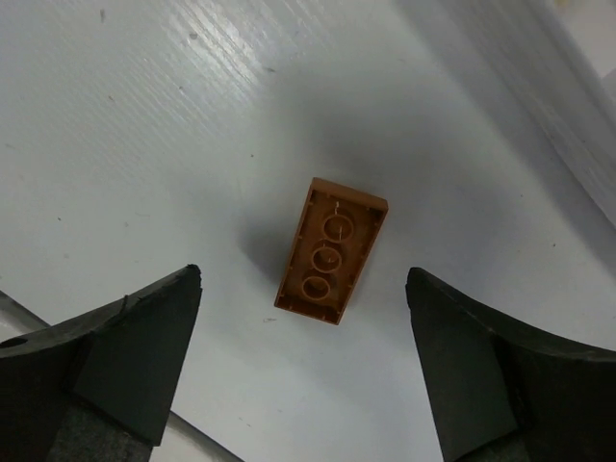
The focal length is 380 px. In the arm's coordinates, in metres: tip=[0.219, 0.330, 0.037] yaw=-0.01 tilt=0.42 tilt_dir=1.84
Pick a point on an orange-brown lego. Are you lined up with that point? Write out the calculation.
Orange-brown lego: at (331, 251)
Spot straight below the gripper: (308, 254)
Offset right in the image ~ 0.009 m
Offset up in the image ~ 0.001 m
Image right, in the arm's axes = (cos(yaw), sin(yaw)) = (cos(-0.01), sin(-0.01)) = (1.000, -0.010)
Image up, in the arm's axes = (-sin(yaw), cos(yaw)) = (0.010, 1.000)
Move = offset right * image right + offset up * image up = 0.009 * (1.000, -0.010) + 0.001 * (0.010, 1.000) = (0.009, 0.001) m
Target = tip + move = (0.219, 0.330) + (0.009, 0.001) = (0.228, 0.331) m
Length of the move = sqrt(0.009**2 + 0.001**2) = 0.009 m
Lined up (within 0.02 m)? 0.009 < 0.02, so yes
